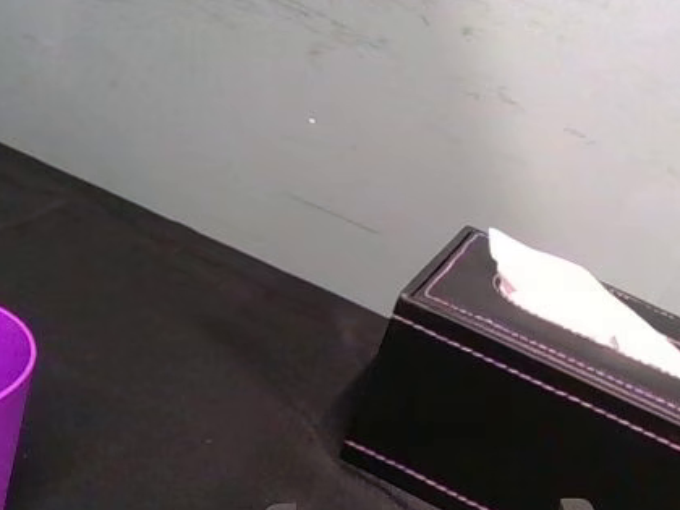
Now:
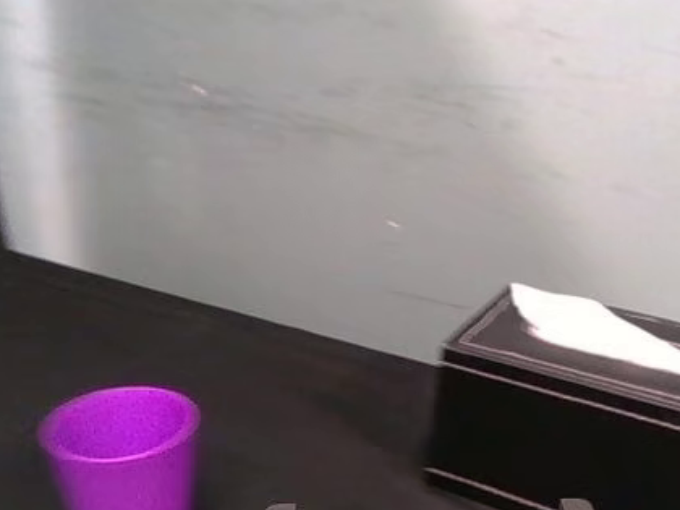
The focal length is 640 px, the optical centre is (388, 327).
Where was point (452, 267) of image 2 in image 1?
[372, 185]
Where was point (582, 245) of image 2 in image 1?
[520, 188]
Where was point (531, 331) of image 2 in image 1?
[507, 292]
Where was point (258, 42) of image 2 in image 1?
out of view
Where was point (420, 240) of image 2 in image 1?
[340, 146]
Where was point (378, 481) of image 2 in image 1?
[281, 450]
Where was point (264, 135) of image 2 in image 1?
out of view
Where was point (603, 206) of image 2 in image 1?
[553, 150]
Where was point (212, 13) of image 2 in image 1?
out of view
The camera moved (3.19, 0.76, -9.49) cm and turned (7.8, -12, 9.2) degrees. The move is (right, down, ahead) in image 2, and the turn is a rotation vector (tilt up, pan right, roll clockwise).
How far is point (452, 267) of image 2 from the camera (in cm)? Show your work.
Same point in image 1: (372, 185)
Lens distortion: small
Corrected for the turn = (372, 185) rotated by (-7.8, 12, -9.2) degrees = (490, 266)
Shift in x = 490 - 452 = 38 px
Pixels from centre = 490 - 388 = 102 px
Depth = (focal length × move right - pixels from centre × move ahead) / shift = (640 × 3.19 - 102 × (-9.49)) / 38 = (2041.6 - (-967.98)) / 38 = 3009.58 / 38 = 79.2 cm
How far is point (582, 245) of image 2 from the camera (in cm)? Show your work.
Same point in image 1: (520, 188)
Lens distortion: small
Corrected for the turn = (520, 188) rotated by (-7.8, 12, -9.2) degrees = (644, 240)
Shift in x = 644 - 582 = 62 px
Pixels from centre = 644 - 388 = 256 px
Depth = (focal length × move right - pixels from centre × move ahead) / shift = (640 × 3.19 - 256 × (-9.49)) / 62 = (2041.6 - (-2429.44)) / 62 = 4471.04 / 62 = 72.1 cm
